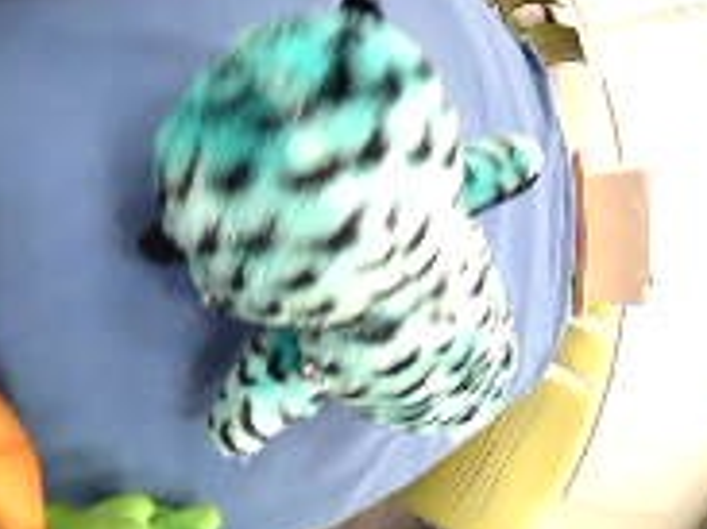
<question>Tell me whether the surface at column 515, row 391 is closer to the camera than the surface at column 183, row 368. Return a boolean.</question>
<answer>False</answer>
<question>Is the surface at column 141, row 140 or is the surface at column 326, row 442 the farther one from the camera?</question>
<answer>The farther one is the surface at column 326, row 442.</answer>
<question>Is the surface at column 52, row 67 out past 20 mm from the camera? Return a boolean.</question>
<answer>True</answer>
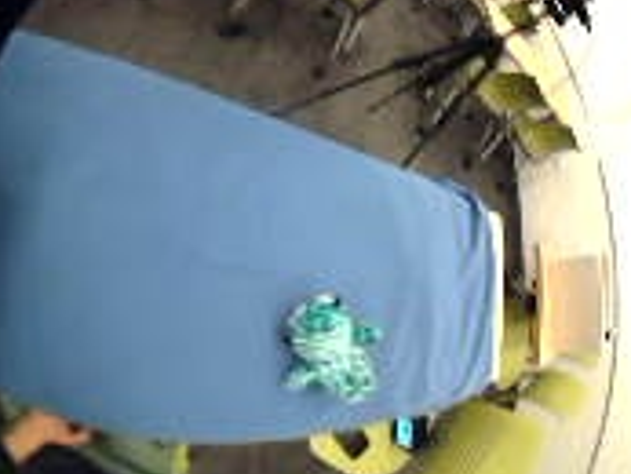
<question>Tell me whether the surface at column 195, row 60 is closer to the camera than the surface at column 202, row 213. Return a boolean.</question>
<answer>False</answer>
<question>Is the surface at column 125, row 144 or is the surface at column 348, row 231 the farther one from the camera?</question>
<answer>The farther one is the surface at column 348, row 231.</answer>
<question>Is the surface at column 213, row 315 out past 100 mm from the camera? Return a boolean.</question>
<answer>True</answer>
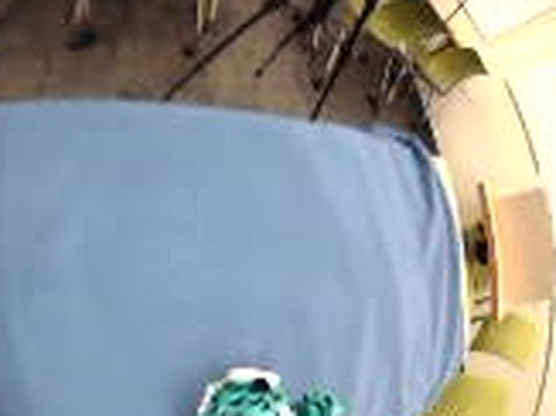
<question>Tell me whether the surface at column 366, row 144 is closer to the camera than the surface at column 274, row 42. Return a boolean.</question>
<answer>True</answer>
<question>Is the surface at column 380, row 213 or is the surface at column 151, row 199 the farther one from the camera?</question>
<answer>The farther one is the surface at column 380, row 213.</answer>
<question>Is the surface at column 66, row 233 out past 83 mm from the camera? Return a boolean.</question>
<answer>True</answer>
